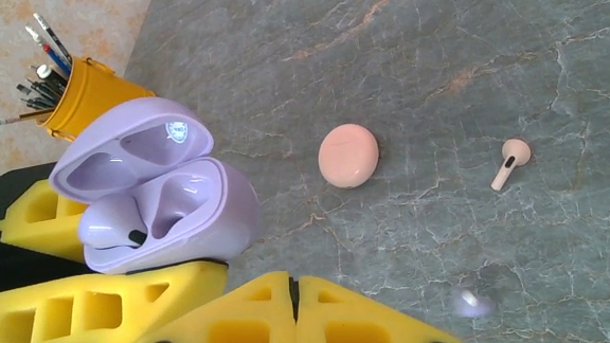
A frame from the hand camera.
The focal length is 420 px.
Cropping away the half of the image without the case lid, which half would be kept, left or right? Left
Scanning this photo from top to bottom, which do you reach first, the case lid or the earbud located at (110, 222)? The case lid
